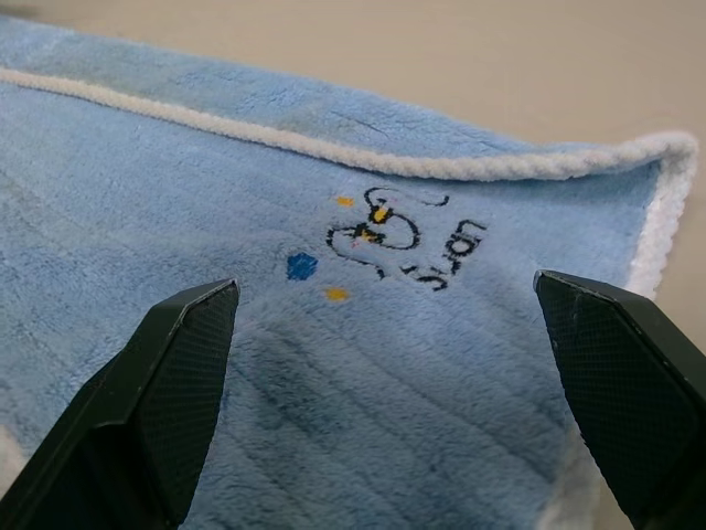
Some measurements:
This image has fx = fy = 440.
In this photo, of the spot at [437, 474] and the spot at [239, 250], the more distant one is the spot at [239, 250].
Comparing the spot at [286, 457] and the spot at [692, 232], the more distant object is the spot at [692, 232].
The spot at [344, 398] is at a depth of 10 centimetres.
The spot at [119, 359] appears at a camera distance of 7 centimetres.
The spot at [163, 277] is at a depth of 12 centimetres.
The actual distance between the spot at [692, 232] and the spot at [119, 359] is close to 16 centimetres.
